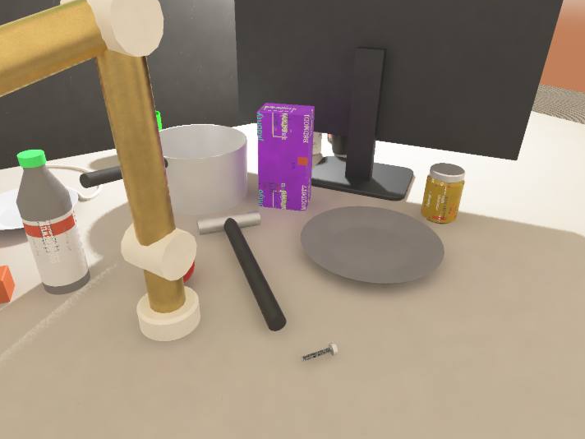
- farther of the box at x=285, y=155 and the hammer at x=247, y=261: The box.
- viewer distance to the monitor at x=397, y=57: 0.834 metres.
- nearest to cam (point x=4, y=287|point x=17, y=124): Point x=4, y=287.
